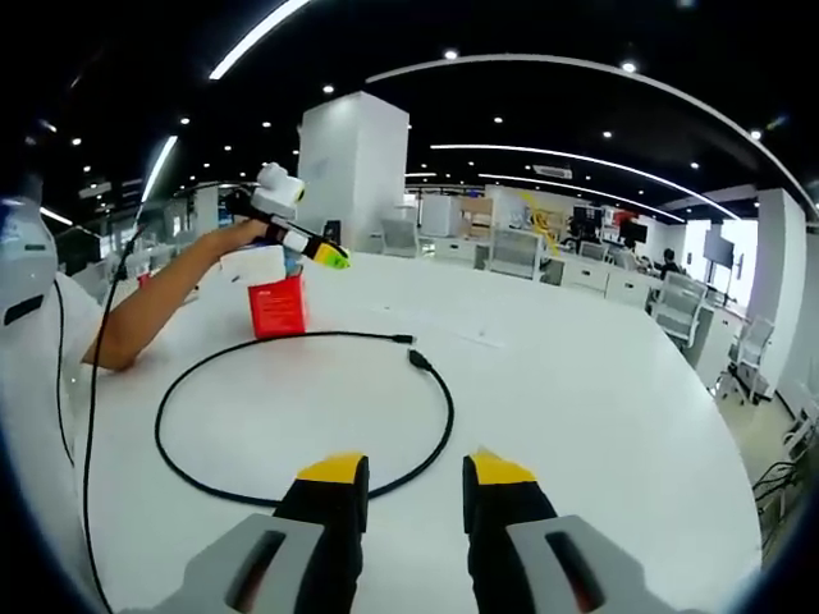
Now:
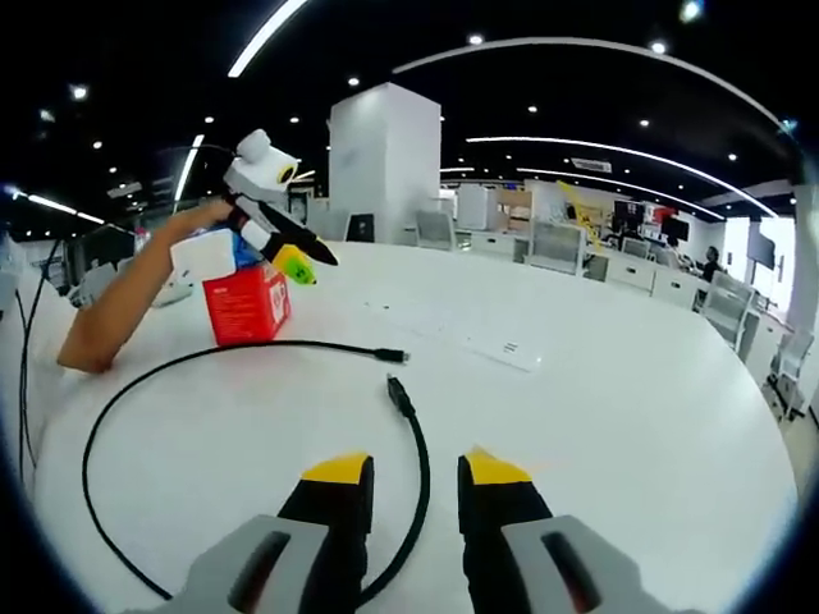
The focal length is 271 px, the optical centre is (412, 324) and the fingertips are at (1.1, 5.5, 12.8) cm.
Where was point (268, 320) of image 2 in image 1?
[303, 315]
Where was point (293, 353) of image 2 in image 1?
[327, 342]
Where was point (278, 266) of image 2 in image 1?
[319, 261]
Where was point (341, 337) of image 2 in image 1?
[360, 327]
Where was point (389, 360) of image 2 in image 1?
[404, 342]
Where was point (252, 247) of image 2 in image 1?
[294, 251]
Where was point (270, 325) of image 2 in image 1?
[304, 319]
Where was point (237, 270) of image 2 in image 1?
[286, 277]
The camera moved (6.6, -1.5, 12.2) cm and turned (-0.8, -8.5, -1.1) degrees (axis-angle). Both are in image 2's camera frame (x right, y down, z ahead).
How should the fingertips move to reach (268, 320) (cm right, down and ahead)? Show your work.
Same point in image 1: (303, 315)
Lens distortion: too large to triangulate
Estimated depth ≈ 29.4 cm
Right of the camera ≈ -17.4 cm
Down from the camera ≈ -0.5 cm
From the fingertips = (right, down, depth) − fingertips = (-17.4, -0.5, 29.4) − (1.1, 5.5, 12.8) = (-18.5, -6.0, 16.6) cm
Would the fingertips close on that exact spot? no
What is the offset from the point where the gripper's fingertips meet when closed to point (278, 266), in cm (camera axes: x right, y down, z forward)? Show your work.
Same point in image 1: (319, 261)
Lens distortion: too large to triangulate
Estimated depth ≈ 23.5 cm
Right of the camera ≈ -12.9 cm
Down from the camera ≈ -5.6 cm
From the fingertips = (right, down, depth) − fingertips = (-12.9, -5.6, 23.5) − (1.1, 5.5, 12.8) = (-14.0, -11.1, 10.7) cm
Would the fingertips close on that exact spot? no
